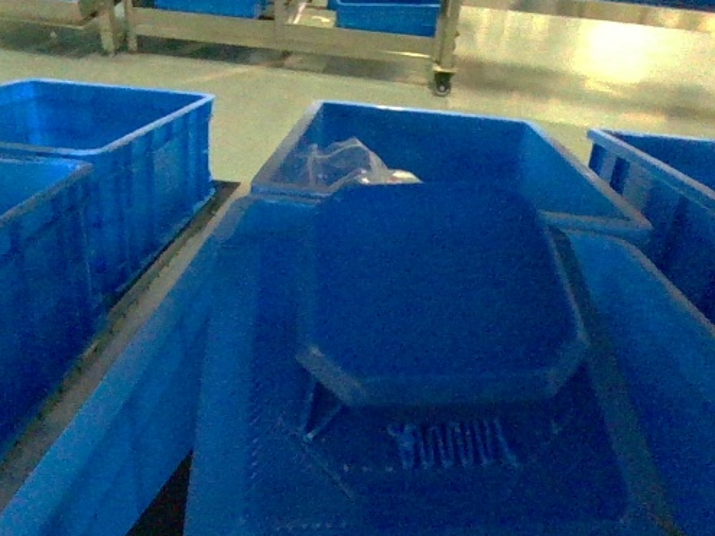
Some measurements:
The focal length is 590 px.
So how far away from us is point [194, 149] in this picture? 86.5 cm.
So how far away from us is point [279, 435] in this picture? 6.4 cm.
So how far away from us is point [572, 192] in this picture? 67.6 cm.
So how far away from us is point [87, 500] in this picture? 20.6 cm.
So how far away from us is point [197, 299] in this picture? 33.0 cm.
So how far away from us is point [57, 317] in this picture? 47.9 cm.
